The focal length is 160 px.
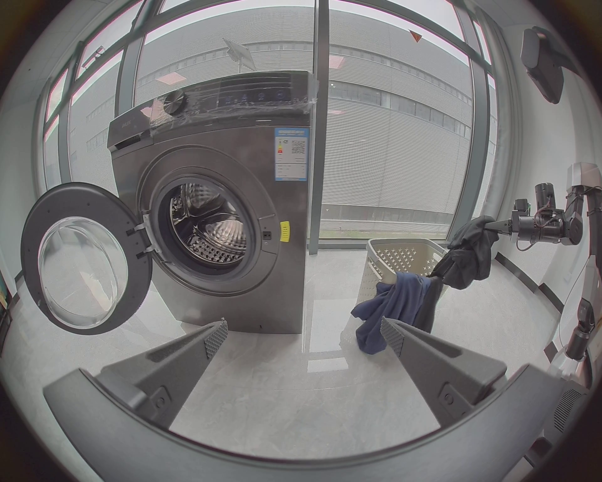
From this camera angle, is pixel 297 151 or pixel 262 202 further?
pixel 262 202

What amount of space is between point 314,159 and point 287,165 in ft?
2.194

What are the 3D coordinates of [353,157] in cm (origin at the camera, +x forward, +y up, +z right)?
(103.8, 58.6, 36.9)

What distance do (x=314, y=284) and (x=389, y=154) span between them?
1066 mm

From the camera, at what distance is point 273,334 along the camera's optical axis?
0.633 metres

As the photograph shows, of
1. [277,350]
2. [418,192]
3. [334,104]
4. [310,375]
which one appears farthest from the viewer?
[418,192]

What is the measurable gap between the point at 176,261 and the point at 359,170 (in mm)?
1190

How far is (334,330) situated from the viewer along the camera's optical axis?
2.154ft

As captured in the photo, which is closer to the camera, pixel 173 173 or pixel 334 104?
pixel 173 173

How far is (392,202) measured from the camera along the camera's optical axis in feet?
3.945

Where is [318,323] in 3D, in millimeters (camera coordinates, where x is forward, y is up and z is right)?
(694, -378, 81)

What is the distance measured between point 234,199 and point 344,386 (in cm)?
69.0

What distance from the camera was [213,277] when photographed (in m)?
0.478

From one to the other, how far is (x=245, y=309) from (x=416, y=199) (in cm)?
148.8

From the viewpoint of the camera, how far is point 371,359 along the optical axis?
0.527m

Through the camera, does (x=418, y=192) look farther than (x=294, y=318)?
Yes

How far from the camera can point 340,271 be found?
1036mm

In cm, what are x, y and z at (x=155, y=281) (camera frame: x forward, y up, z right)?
(49.0, -15.5, -56.3)

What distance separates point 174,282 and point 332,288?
2.508ft

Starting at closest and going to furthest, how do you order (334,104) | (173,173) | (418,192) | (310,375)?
(173,173) → (310,375) → (334,104) → (418,192)

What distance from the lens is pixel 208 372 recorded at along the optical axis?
454mm

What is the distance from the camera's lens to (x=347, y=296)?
0.843m

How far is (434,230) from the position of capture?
4.430ft
